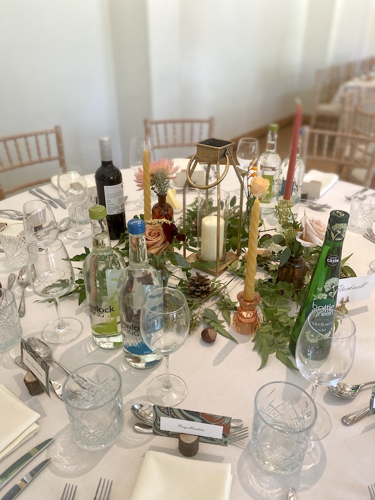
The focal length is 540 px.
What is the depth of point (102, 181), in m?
1.270
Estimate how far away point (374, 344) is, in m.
1.016
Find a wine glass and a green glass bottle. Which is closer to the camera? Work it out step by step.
Wine glass: pixel (325, 355), depth ~ 86.9 cm
Green glass bottle: pixel (324, 276), depth ~ 95.7 cm
Comparison: 86.9 < 95.7
Closer to the camera: wine glass
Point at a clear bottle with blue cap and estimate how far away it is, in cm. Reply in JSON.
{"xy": [135, 296], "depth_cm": 92.3}
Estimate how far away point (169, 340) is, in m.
0.886
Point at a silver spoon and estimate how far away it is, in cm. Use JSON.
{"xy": [148, 415], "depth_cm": 87.1}
